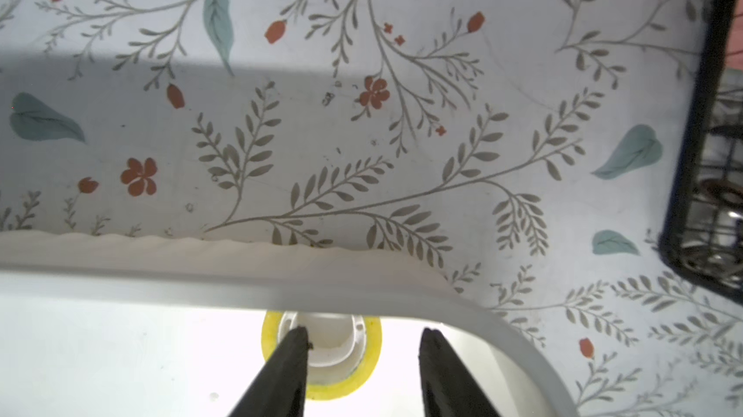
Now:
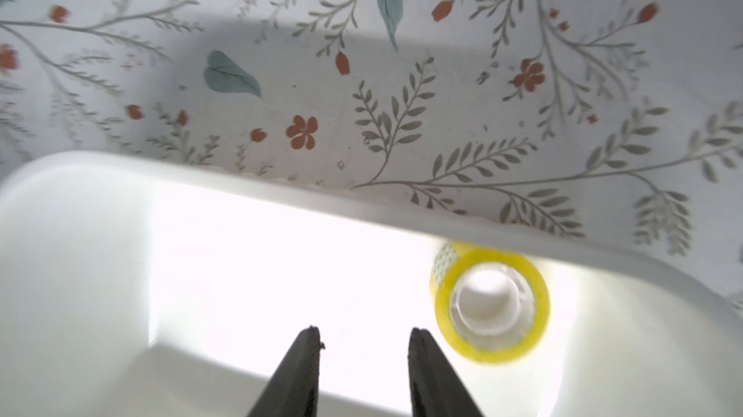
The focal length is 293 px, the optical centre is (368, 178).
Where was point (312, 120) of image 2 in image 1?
[150, 162]
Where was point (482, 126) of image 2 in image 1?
[334, 149]
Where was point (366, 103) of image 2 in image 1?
[207, 137]
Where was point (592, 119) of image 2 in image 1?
[441, 130]
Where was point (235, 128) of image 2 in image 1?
[58, 180]
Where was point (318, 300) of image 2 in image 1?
[181, 362]
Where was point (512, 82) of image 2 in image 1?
[358, 101]
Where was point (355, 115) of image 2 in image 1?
[197, 151]
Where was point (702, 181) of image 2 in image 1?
[549, 180]
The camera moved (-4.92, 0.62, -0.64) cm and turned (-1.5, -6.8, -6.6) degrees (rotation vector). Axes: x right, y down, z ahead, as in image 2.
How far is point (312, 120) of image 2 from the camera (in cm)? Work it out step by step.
Same point in image 1: (150, 162)
Lens distortion: small
With the camera's turn undone = (150, 162) rotated by (1.5, 6.8, 6.6) degrees = (203, 135)
Shift in x = 203 - 312 = -109 px
Pixels from centre = 203 - 368 = -165 px
Depth = (focal length * move right - pixels from centre * move ahead) / shift = (293 * (-4.92) - (-165) * (-0.64)) / (-109) = (-1441.56 - 105.6) / (-109) = -1547.16 / (-109) = 14.2 cm
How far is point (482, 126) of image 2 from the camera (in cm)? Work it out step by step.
Same point in image 1: (334, 149)
Lens distortion: small
With the camera's turn undone = (334, 149) rotated by (1.5, 6.8, 6.6) degrees = (373, 140)
Shift in x = 373 - 482 = -109 px
Pixels from centre = 373 - 368 = 5 px
Depth = (focal length * move right - pixels from centre * move ahead) / shift = (293 * (-4.92) - 5 * (-0.64)) / (-109) = (-1441.56 - (-3.2)) / (-109) = -1438.36 / (-109) = 13.2 cm
